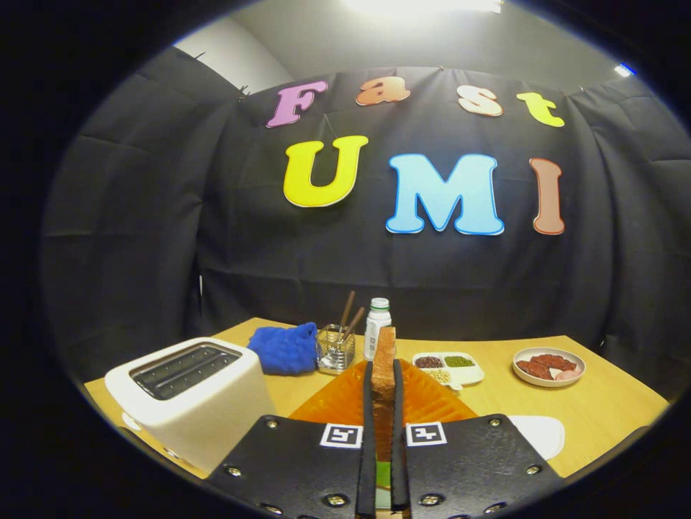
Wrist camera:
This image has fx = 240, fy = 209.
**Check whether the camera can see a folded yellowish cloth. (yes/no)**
no

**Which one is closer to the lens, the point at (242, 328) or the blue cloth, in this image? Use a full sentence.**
Out of the point at (242, 328) and the blue cloth, closest to the camera is the blue cloth.

